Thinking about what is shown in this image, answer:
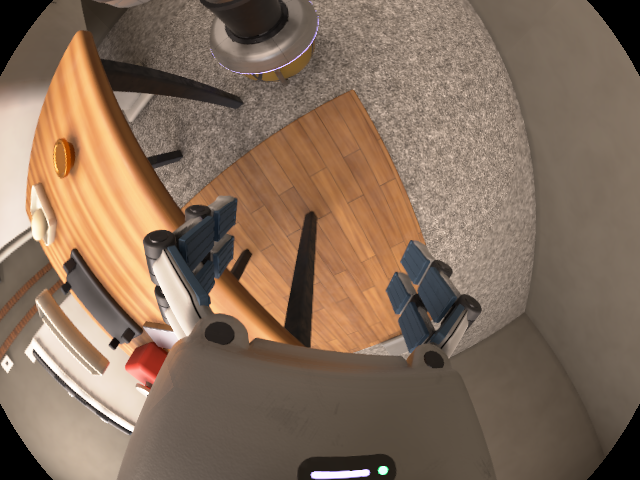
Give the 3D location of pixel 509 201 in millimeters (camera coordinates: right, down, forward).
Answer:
(1244, -253, 1022)

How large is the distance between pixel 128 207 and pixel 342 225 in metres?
0.974

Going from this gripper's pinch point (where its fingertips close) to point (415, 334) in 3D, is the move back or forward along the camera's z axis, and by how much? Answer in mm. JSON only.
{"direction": "back", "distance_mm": 38}

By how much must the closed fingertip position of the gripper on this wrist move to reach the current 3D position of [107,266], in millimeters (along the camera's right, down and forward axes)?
(-354, 38, 86)

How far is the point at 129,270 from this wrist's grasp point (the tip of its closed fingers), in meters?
0.303

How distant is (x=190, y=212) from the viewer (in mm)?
97

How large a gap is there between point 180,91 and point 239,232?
0.806 metres

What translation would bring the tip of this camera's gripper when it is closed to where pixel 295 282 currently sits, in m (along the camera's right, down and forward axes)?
(-0.067, 0.111, 0.437)

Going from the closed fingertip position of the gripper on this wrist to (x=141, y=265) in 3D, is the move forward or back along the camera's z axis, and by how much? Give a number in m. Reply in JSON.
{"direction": "forward", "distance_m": 0.081}

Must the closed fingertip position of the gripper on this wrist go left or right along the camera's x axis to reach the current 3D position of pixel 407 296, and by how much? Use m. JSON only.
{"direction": "right", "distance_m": 0.059}

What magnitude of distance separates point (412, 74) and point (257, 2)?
809 mm

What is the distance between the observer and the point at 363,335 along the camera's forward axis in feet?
4.952

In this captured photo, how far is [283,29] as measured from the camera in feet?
1.332

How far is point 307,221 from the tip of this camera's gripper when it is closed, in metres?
0.819

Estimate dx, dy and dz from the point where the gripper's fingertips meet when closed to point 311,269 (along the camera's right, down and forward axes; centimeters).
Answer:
(-2.6, 8.3, 50.6)

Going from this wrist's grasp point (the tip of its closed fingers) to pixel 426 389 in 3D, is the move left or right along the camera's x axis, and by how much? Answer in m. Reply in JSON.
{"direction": "right", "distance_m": 0.028}

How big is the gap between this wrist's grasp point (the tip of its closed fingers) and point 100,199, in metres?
0.308

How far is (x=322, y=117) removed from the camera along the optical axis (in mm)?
857

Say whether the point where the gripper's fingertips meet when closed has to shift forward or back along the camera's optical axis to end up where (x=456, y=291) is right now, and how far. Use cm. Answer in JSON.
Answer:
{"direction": "back", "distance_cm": 5.2}

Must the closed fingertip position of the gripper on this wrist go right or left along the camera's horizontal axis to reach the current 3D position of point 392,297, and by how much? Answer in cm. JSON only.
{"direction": "right", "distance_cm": 5.4}
